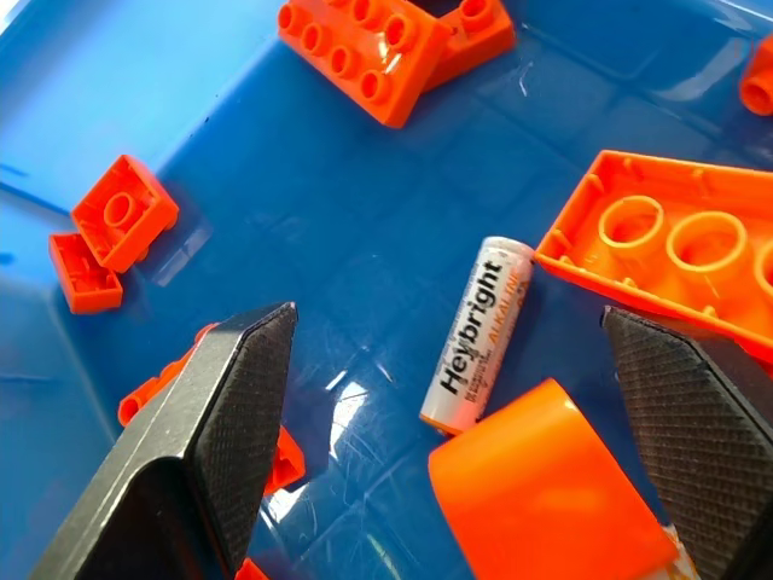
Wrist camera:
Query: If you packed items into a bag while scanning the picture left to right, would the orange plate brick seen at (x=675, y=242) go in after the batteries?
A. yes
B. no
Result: A. yes
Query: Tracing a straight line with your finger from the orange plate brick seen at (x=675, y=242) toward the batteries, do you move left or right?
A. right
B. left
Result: B. left
